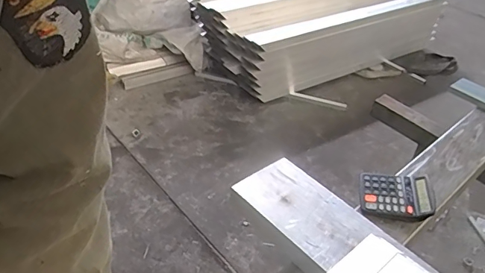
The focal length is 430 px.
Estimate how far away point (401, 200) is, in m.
0.890
